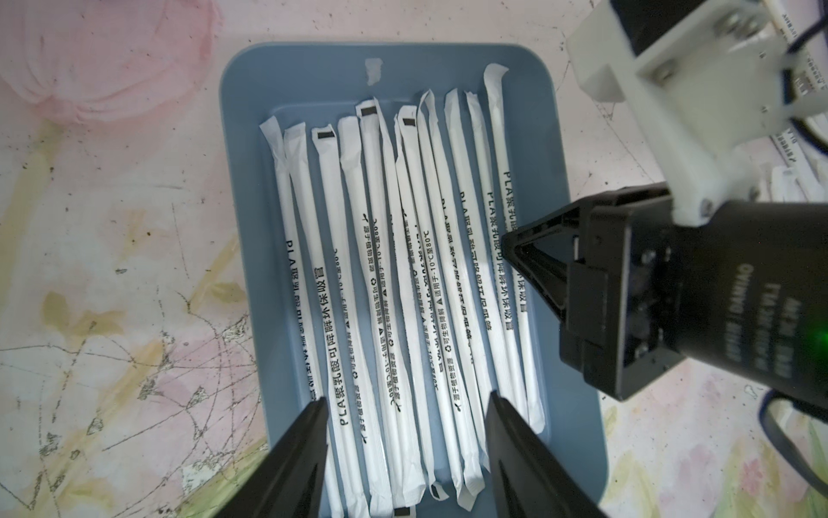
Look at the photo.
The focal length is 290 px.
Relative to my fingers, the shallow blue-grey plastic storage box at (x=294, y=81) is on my left.
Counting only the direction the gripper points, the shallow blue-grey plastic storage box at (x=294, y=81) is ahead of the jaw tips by 12.5 centimeters.
